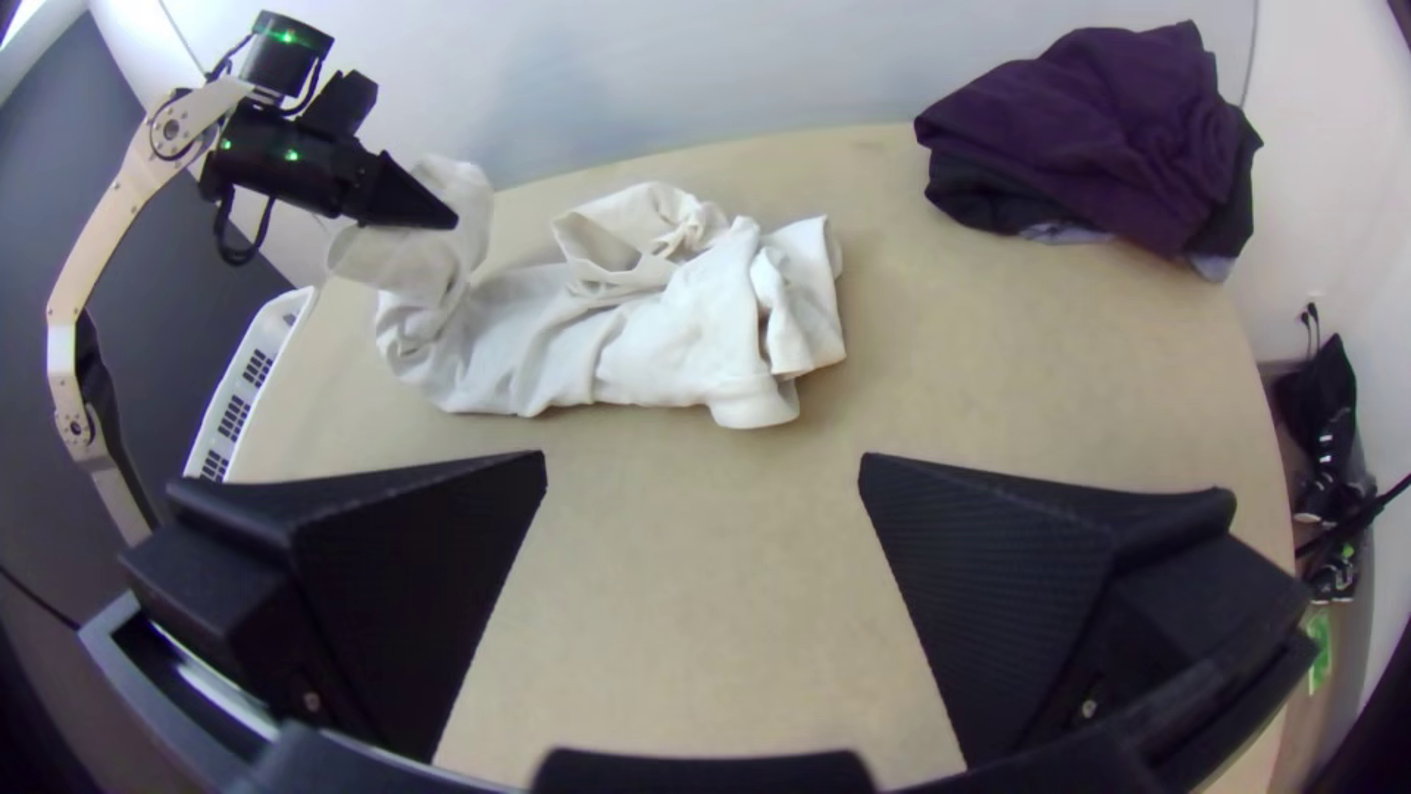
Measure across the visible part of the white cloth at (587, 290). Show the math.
Real size: about 14.8 cm
Edge pixels: (575, 403), (598, 198)
Apparent size = sqrt((598 - 575)^2 + (403 - 198)^2) = 206 px
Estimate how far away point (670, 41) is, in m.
0.553
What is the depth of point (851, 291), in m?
0.358
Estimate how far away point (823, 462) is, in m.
0.292
